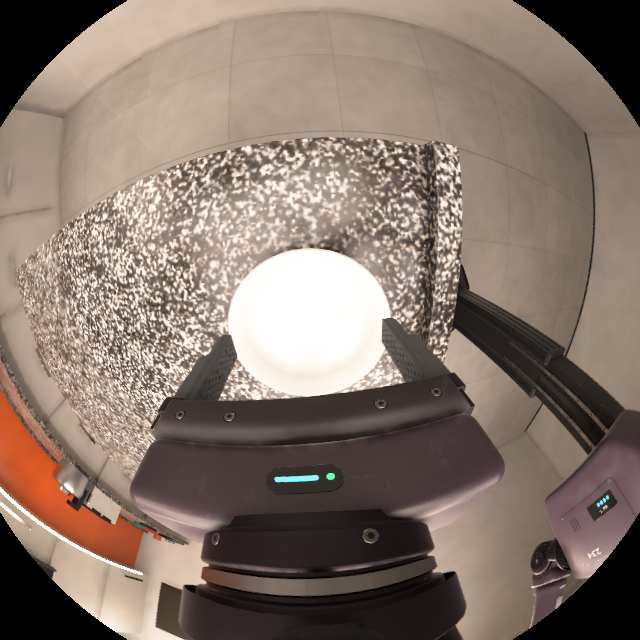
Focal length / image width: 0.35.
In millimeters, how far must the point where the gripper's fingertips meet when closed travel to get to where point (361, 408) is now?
100

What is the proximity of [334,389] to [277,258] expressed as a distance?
0.566 ft

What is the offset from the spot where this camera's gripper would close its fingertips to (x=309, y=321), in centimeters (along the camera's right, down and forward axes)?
(-0.4, -1.2, 12.1)

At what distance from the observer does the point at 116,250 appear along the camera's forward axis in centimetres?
22.5

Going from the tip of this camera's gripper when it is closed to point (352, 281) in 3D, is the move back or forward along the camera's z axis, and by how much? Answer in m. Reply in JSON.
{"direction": "forward", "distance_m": 0.090}

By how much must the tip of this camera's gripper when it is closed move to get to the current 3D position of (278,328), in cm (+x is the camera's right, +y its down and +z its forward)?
(-4.4, -0.3, 12.0)

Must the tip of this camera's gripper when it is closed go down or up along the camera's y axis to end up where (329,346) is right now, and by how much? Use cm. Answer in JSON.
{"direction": "down", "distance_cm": 2.2}

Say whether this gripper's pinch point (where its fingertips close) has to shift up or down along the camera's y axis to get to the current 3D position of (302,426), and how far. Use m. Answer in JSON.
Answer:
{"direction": "down", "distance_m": 0.018}

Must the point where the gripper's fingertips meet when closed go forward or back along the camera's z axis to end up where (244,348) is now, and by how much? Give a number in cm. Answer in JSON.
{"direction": "forward", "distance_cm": 9.2}

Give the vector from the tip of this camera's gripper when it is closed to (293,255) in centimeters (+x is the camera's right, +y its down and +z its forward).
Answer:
(-1.6, -7.6, 4.8)

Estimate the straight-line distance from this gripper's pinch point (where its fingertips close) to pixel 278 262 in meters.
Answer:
0.097

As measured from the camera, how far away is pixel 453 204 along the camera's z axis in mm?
215

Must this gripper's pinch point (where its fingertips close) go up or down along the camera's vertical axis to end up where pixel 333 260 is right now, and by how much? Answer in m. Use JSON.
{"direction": "up", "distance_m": 0.075}

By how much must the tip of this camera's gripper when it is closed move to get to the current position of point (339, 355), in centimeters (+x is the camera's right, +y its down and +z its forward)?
(3.5, 3.4, 13.3)

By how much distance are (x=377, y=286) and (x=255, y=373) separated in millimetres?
173

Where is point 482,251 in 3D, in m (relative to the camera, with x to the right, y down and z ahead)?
(1.081, -0.456, 1.177)

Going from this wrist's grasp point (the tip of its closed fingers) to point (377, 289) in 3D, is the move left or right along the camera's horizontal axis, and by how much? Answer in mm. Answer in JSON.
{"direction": "right", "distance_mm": 69}

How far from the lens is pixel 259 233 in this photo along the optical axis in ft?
0.796

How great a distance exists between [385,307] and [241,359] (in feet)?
0.567

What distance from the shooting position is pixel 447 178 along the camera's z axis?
0.201m
